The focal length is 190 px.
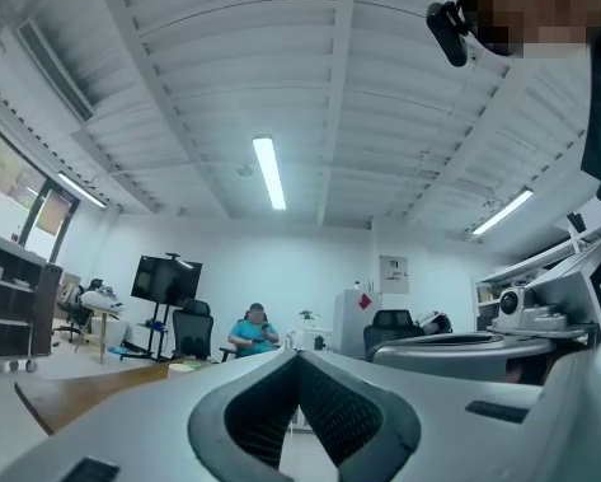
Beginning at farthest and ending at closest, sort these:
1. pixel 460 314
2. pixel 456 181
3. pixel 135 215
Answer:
pixel 135 215 → pixel 460 314 → pixel 456 181

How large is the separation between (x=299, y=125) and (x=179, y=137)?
1.390 metres

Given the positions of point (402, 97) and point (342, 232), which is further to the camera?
point (342, 232)

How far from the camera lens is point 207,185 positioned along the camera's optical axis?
2615 millimetres

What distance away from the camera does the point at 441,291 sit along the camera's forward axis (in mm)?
3010

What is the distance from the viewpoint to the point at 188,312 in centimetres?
199.7

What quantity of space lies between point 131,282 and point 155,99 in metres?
3.342

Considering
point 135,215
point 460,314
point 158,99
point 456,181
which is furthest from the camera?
point 135,215

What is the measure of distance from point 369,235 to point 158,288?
4.108m

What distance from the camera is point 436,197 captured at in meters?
2.622

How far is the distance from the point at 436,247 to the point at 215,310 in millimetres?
4316

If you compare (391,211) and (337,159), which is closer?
(337,159)

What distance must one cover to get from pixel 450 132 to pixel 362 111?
1.048 m

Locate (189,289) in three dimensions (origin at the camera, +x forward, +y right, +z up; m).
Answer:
(3.075, -1.967, -0.849)

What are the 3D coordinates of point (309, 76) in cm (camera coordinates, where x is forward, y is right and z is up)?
(140.6, 7.4, 145.8)

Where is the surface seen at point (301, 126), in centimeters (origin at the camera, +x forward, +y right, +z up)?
(189.8, 1.1, 123.5)

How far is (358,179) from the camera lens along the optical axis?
2.625m

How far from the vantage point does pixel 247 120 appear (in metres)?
1.843

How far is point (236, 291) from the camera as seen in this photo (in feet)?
10.400

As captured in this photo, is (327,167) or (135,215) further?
(135,215)

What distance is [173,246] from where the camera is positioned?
3.434 metres

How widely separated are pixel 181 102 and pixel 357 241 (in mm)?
3387

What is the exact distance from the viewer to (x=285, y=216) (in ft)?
11.713
